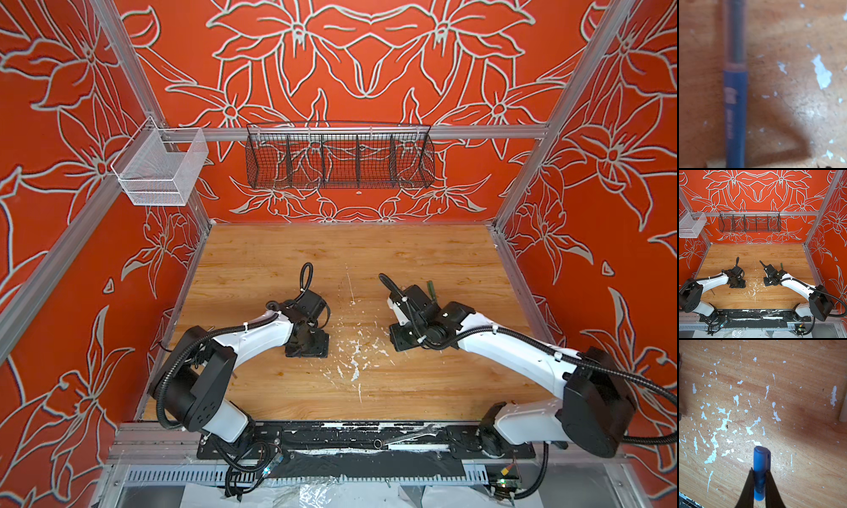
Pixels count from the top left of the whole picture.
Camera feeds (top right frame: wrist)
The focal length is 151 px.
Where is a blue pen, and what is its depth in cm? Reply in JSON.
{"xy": [735, 111], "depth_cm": 8.2}
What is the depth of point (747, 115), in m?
0.088
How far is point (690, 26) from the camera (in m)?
0.070
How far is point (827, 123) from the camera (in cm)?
10.1
